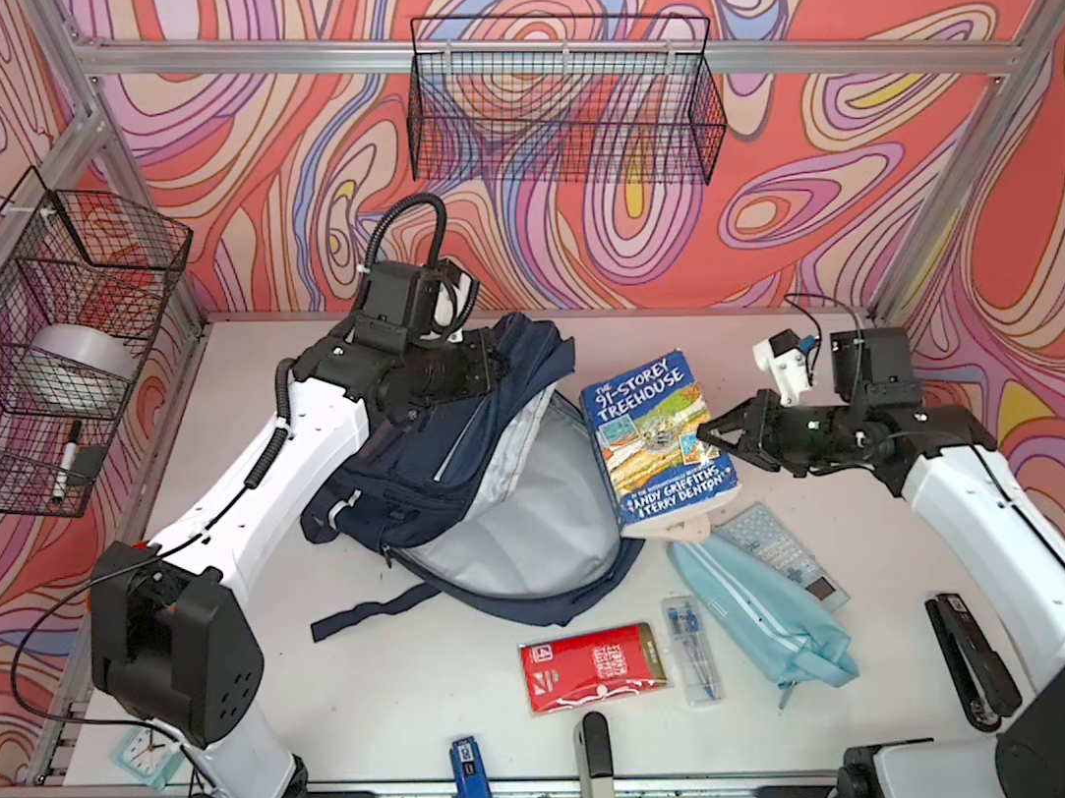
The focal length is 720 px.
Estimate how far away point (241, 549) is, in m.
0.463
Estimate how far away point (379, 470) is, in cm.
90.9
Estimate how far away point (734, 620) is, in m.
0.872
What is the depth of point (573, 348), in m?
0.882
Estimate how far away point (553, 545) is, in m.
0.933
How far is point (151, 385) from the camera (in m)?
1.138
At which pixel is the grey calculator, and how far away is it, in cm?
(756, 526), 96.6 cm
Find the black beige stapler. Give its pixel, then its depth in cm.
(599, 769), 74.0 cm
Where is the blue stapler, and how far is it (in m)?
(468, 769), 0.748 m
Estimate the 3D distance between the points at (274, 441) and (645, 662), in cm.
55.7
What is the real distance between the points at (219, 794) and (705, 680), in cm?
52.7
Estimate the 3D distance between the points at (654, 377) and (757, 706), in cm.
40.0
